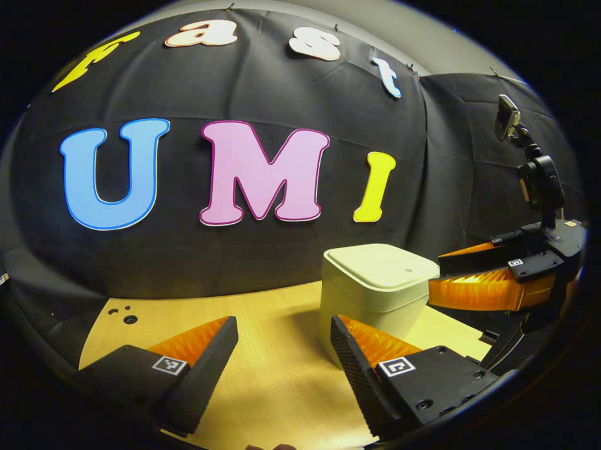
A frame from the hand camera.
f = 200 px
Please identify which of the wooden table at (270, 375) and the pale green bin at (364, 312) is nearest the camera.

the pale green bin

what's the real distance the pale green bin at (364, 312) to the wooden table at (270, 375)

0.280 m

How much distance lies between point (417, 123) and point (424, 129), point to point?

0.076 m

Is point (222, 97) at less than 0.7 m from the camera? (yes/no)

yes

Depth to point (417, 123), please.

0.752 m

